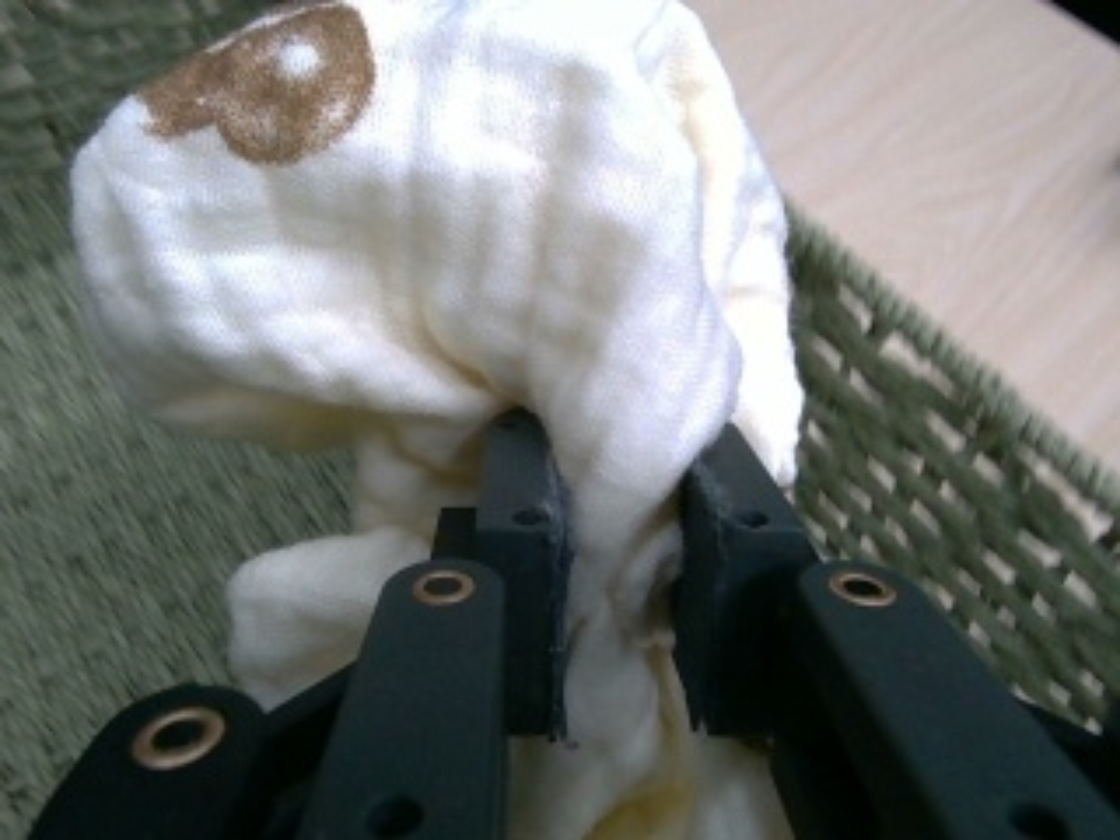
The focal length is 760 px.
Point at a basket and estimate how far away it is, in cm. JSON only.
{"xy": [26, 530], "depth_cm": 21.1}
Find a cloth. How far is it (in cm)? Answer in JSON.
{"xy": [432, 218], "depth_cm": 8.7}
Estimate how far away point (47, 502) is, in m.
0.22
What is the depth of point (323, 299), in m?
0.09
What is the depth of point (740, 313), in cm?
11.2
